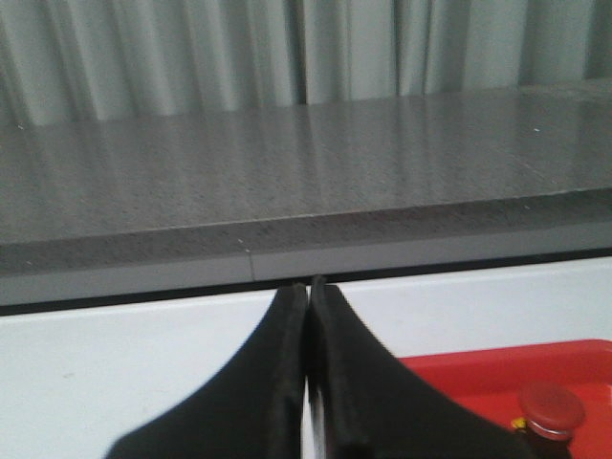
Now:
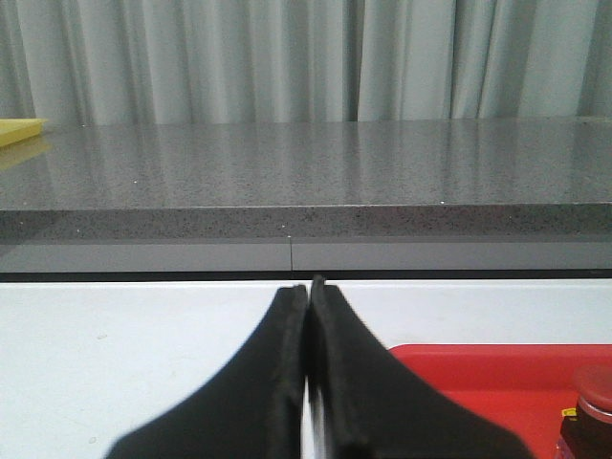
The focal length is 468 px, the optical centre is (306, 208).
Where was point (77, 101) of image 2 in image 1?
[9, 101]
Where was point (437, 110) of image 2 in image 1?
[384, 87]
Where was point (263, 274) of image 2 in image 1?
[224, 288]
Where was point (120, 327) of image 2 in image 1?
[85, 362]
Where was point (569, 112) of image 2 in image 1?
[510, 80]
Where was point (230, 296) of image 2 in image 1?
[194, 315]
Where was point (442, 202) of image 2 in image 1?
[393, 205]
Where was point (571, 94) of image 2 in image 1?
[511, 63]
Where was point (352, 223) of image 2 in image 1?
[308, 232]
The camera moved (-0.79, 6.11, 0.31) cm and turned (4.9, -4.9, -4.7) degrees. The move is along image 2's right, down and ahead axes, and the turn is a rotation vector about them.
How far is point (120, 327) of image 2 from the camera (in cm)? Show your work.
Same point in image 1: (85, 362)
Lens distortion: small
With the camera's turn undone = (85, 362) rotated by (-4.9, 4.9, 4.7) degrees = (113, 384)
Parallax in y = 384 - 327 = 57 px
Pixels from centre = 384 - 208 = 176 px
Depth = (focal length * move down - pixels from centre * move ahead) / parallax = (468 * 6.11 - 176 * 0.31) / 57 = (2859.48 - 54.56) / 57 = 2804.92 / 57 = 49.2 cm
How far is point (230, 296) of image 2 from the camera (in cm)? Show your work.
Same point in image 1: (194, 315)
Lens distortion: small
With the camera's turn undone = (194, 315) rotated by (-4.9, 4.9, 4.7) degrees = (223, 348)
Parallax in y = 348 - 296 = 52 px
Pixels from centre = 348 - 208 = 140 px
Depth = (focal length * move down - pixels from centre * move ahead) / parallax = (468 * 6.11 - 140 * 0.31) / 52 = (2859.48 - 43.4) / 52 = 2816.08 / 52 = 54.2 cm
